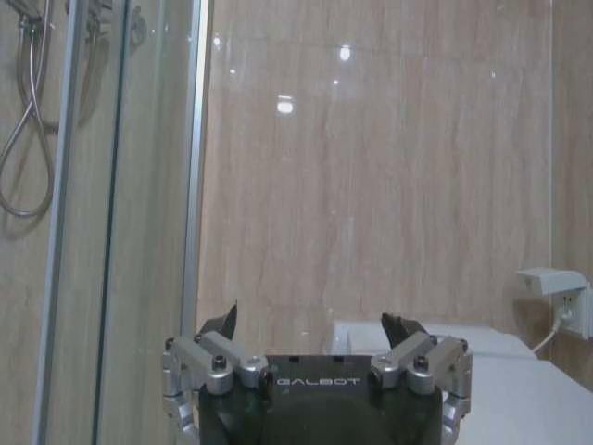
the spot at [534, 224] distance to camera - 85 cm
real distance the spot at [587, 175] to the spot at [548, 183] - 8 cm
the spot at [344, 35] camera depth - 91 cm
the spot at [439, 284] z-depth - 85 cm
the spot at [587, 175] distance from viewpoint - 81 cm
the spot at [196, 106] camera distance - 83 cm
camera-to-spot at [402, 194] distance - 88 cm
